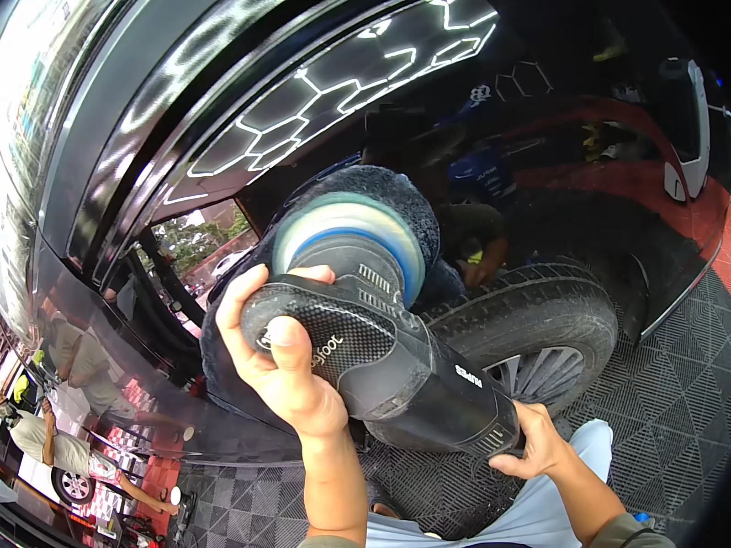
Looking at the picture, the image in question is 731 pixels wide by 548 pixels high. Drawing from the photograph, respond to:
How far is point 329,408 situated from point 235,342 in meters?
0.070

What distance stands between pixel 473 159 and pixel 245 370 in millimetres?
527

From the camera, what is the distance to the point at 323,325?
14.7 cm

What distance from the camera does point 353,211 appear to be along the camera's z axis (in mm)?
226

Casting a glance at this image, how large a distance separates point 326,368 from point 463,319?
0.307 m

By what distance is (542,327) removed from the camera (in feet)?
1.246

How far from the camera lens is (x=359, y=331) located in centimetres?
15.5

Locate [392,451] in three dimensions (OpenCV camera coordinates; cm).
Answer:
(12.0, 67.7, 92.2)

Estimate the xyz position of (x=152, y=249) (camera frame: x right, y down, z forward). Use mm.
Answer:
(-966, -123, 1011)

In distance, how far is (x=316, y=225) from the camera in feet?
0.744

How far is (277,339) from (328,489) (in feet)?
0.612

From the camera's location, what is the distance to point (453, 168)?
0.493m

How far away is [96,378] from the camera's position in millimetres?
1049

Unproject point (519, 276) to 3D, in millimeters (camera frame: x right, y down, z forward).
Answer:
(256, 1, 417)

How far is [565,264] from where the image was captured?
1.409 ft

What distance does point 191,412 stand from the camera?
1.649 metres

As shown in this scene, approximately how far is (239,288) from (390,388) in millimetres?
104
